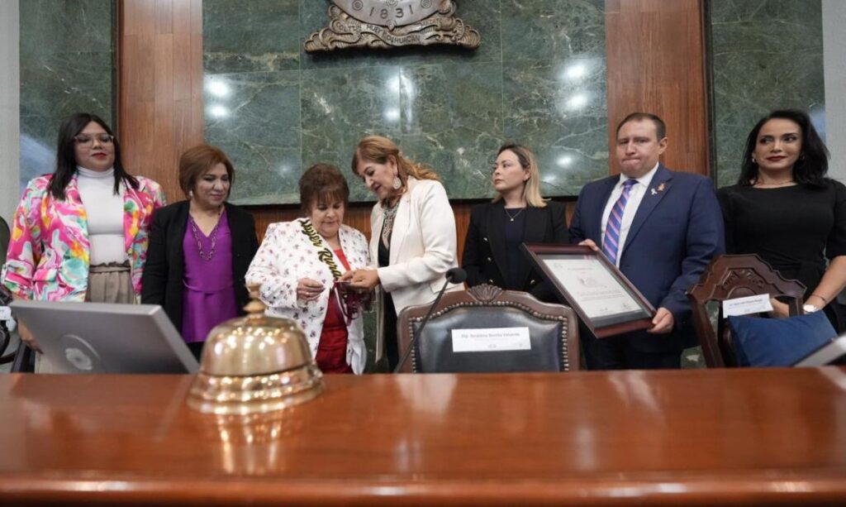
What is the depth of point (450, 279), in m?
1.220
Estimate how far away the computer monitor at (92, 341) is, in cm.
96.8
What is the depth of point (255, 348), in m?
0.748
